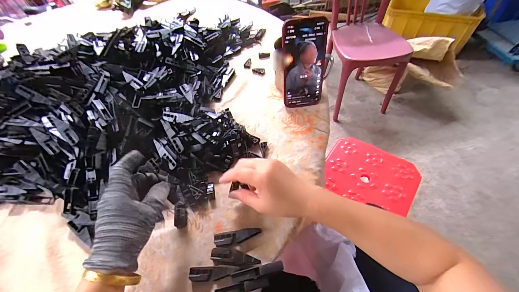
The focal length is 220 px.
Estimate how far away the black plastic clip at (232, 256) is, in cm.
30.1
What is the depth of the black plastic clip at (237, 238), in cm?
31.4
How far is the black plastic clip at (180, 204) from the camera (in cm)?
34.3
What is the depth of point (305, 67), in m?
0.408
